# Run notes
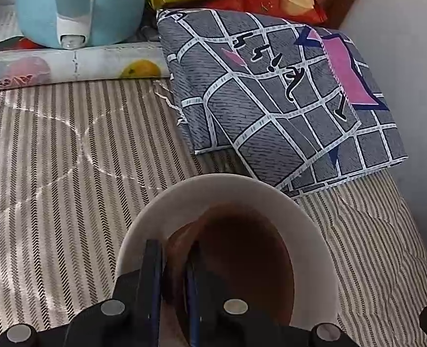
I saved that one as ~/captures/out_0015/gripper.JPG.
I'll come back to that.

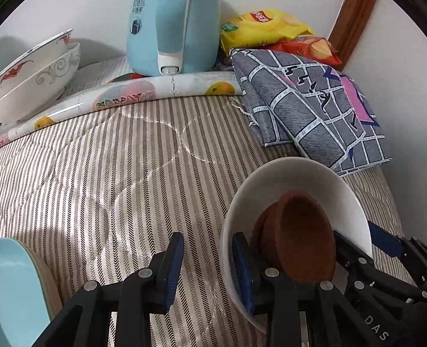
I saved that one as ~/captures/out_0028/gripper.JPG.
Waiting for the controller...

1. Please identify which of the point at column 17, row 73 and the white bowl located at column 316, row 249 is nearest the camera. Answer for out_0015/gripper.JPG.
The white bowl located at column 316, row 249 sits closer.
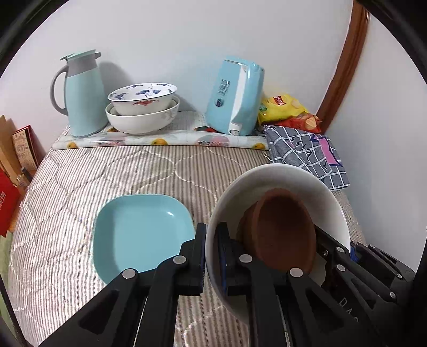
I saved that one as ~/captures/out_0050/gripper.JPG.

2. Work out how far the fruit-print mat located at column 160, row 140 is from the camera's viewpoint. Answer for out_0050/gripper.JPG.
Roughly 35.0 centimetres.
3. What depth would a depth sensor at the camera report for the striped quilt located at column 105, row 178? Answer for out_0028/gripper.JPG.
The depth is 15.5 centimetres.
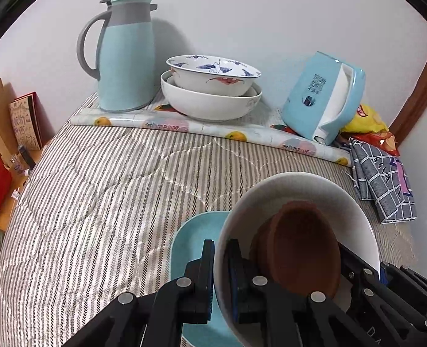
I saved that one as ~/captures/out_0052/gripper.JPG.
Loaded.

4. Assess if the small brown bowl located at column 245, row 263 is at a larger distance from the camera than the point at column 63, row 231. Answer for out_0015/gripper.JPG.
no
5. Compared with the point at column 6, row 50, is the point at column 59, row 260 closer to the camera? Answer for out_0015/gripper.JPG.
yes
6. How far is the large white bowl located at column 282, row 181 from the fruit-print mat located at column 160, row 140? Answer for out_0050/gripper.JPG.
roughly 30.0 centimetres
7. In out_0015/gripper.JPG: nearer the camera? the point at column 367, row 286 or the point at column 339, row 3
That would be the point at column 367, row 286.
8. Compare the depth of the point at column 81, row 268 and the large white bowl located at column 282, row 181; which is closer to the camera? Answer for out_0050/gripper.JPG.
Going with the large white bowl located at column 282, row 181.
